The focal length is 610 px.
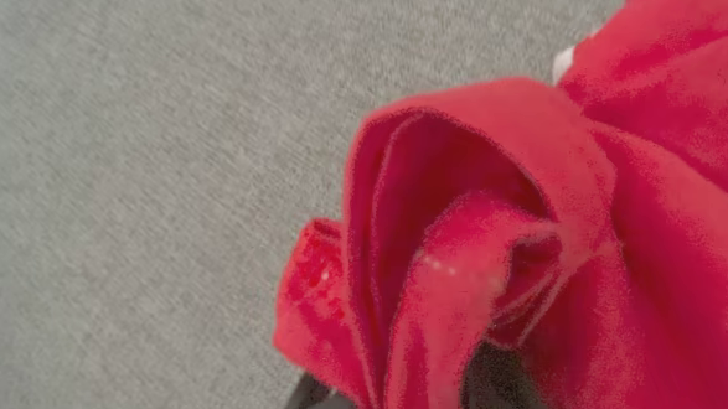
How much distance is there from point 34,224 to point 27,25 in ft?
0.222

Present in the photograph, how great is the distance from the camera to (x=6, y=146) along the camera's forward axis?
0.201 meters

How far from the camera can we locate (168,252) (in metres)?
0.163

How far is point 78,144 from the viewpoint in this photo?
7.26 inches

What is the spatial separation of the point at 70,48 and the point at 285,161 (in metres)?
0.091

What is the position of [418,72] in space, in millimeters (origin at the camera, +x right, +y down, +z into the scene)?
(12, -30, 139)

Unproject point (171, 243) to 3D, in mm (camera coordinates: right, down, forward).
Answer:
(-50, 10, 162)

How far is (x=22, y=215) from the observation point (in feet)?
0.632

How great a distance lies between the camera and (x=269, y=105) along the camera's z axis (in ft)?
0.512

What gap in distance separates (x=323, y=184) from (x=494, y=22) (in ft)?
0.175

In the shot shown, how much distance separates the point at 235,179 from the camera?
157mm

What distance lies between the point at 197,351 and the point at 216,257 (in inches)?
0.94

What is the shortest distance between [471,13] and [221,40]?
0.228ft

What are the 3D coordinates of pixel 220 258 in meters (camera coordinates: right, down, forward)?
(-0.036, 0.014, 0.154)

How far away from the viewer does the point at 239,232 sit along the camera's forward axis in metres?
0.153

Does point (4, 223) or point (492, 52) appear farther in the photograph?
point (4, 223)

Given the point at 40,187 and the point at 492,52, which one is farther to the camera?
the point at 40,187

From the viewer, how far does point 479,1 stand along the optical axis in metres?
0.136

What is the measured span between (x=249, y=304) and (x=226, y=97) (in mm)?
55

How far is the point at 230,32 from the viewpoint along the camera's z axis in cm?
16.6
